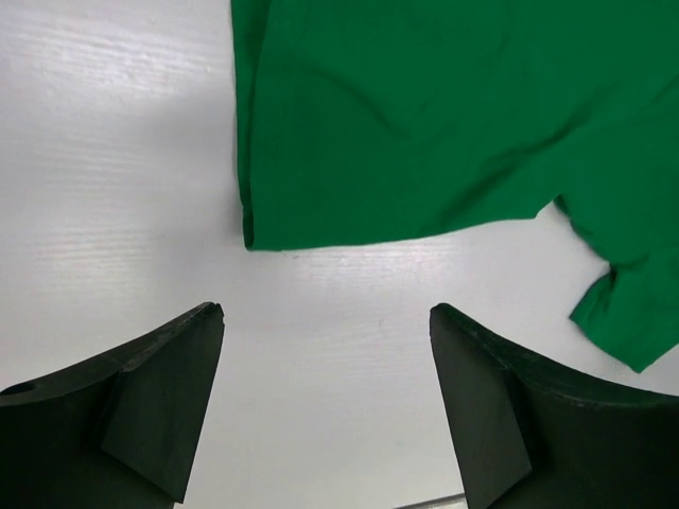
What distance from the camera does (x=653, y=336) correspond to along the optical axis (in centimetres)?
39.8

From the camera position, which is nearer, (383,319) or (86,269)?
(86,269)

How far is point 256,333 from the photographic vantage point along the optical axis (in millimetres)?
264

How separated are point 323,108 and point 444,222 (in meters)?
0.108

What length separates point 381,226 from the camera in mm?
264

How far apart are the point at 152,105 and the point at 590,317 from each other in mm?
367

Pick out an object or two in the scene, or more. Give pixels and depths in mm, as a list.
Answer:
- green t-shirt (424, 118): 246 mm

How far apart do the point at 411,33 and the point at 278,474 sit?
1.002 feet

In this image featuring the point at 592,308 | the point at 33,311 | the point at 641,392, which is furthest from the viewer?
the point at 592,308

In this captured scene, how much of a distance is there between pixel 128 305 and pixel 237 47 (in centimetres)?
15.2

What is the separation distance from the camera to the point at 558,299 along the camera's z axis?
1.133 ft

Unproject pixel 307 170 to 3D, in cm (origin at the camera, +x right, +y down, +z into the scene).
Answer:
(-2.0, -5.1, 23.4)

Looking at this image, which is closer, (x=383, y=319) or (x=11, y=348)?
(x=11, y=348)

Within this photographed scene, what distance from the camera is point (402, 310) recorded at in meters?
0.296

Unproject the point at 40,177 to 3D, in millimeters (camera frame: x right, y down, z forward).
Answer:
(-147, -41, 201)

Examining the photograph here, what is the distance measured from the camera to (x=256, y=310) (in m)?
0.259

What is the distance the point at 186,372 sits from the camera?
0.385 feet

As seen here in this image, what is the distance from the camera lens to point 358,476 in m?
0.331
